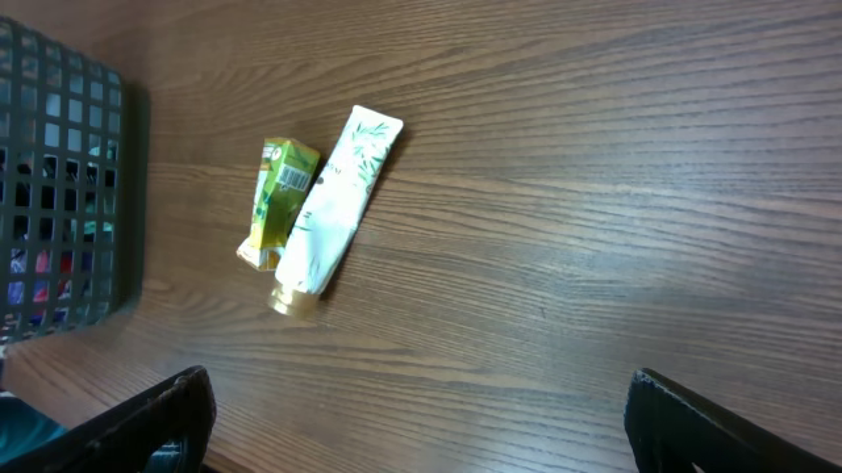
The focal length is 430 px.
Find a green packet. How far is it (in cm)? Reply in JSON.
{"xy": [291, 158], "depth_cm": 42.1}
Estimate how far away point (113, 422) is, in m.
0.067
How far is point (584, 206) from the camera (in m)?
0.336
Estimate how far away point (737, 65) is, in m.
0.295
